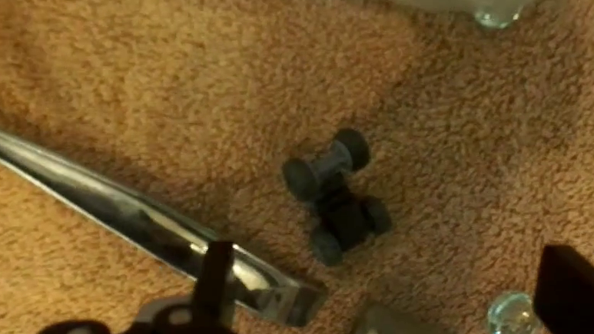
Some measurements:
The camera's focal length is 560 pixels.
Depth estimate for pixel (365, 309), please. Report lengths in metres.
Pixel (365, 309) sits about 0.191 metres away.
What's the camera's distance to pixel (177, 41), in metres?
About 0.164 metres.
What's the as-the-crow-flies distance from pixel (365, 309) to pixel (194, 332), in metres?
0.095 metres
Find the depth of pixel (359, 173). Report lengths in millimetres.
The depth is 183 millimetres.
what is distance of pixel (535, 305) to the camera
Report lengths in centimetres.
I'd say 16.1 centimetres.
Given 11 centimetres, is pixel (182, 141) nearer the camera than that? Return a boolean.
false
